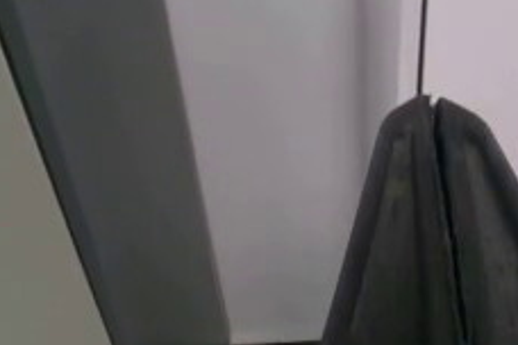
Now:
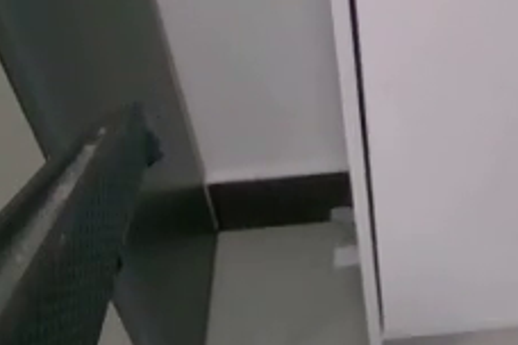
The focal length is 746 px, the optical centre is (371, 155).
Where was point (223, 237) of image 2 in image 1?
out of view
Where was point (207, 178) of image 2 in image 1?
[233, 339]
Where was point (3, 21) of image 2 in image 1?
out of view
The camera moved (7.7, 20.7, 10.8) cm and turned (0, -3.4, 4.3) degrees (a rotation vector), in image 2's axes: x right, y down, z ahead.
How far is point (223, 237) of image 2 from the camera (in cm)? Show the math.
In image 1: out of view, so can't triangulate
Depth by eye ~ 80.4 cm
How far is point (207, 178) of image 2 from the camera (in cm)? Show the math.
In image 1: (233, 339)
Lens distortion: small
Corrected for the turn = (233, 339) rotated by (0, 3.4, -4.3) degrees = (292, 346)
Shift in y = 346 - 178 = 168 px
Pixels from centre = 346 - 155 = 191 px
Depth = (focal length * move down - pixels from centre * move ahead) / shift = (746 * 20.7 - 191 * 10.8) / 168 = (15442.2 - 2062.8) / 168 = 13379.4 / 168 = 79.6 cm
